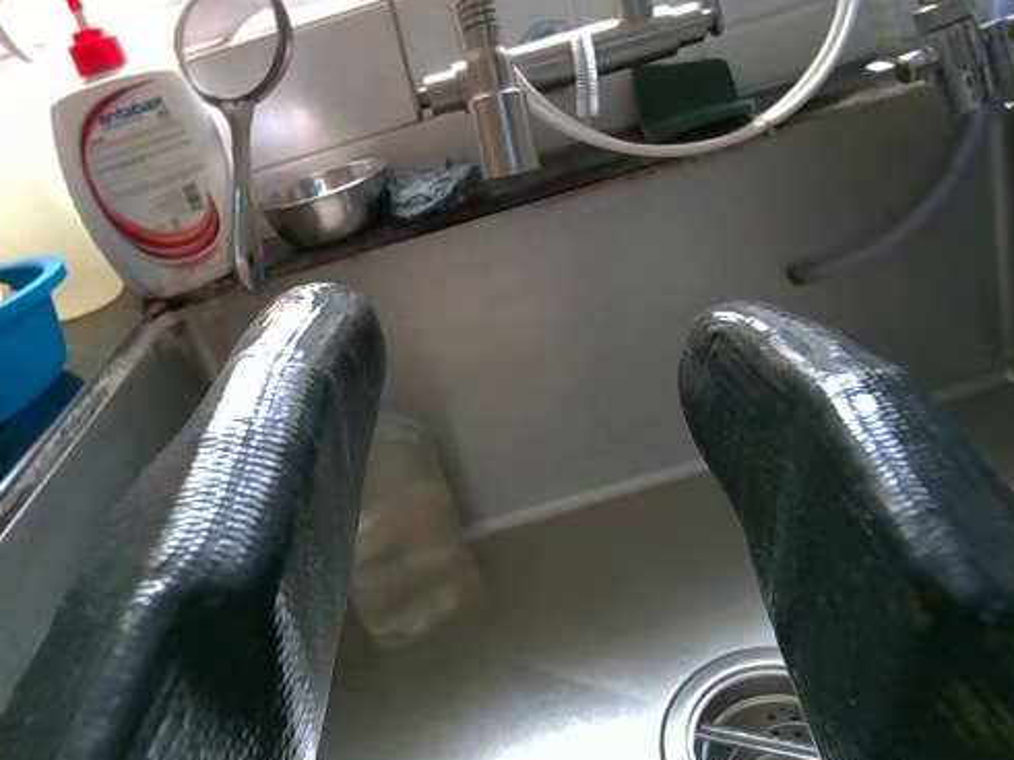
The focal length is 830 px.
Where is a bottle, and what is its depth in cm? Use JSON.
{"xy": [141, 149], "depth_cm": 48.6}
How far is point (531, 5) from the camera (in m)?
0.529
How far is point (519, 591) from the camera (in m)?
0.534
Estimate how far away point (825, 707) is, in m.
0.072
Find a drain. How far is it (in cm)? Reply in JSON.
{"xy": [734, 721], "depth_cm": 41.2}
